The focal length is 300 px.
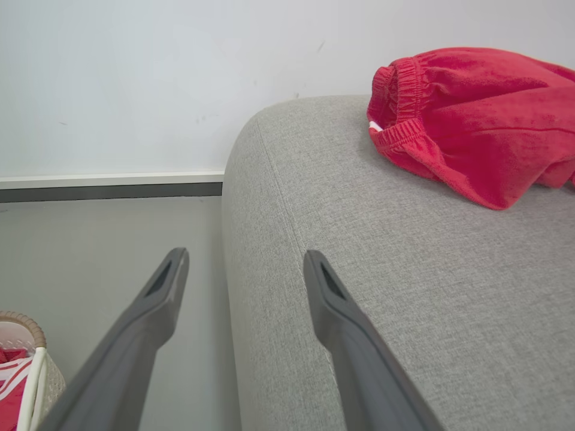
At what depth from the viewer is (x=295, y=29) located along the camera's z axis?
0.54m

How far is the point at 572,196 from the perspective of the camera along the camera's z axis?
23.2cm

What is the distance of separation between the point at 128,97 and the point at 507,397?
0.65 metres

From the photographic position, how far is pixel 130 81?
0.53m

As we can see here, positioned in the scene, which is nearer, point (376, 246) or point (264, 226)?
point (376, 246)

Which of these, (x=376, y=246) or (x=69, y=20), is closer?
(x=376, y=246)

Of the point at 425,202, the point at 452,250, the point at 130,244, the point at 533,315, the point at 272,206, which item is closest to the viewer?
the point at 533,315

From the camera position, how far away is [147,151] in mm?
619

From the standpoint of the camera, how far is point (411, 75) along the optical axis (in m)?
0.25

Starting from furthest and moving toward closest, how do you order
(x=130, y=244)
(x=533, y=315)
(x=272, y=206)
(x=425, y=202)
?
(x=130, y=244) > (x=272, y=206) > (x=425, y=202) > (x=533, y=315)

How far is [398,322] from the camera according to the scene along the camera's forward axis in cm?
16.0

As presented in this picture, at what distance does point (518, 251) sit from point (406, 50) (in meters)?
0.55

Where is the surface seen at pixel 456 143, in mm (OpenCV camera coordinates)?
(121, -52, 229)

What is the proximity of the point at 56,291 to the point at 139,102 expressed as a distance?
39.0 cm

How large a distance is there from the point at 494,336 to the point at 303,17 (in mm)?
563

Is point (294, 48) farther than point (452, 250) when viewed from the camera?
Yes

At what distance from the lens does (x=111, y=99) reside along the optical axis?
537 mm

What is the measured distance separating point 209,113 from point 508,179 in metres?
0.53

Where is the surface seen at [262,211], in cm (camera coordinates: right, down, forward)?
(-2.3, -0.4, 26.4)

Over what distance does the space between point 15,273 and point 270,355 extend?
0.58 meters

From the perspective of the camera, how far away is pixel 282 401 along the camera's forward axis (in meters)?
0.17

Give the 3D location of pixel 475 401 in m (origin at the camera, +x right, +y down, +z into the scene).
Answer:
(0.084, 0.083, 0.131)

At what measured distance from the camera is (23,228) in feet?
1.83
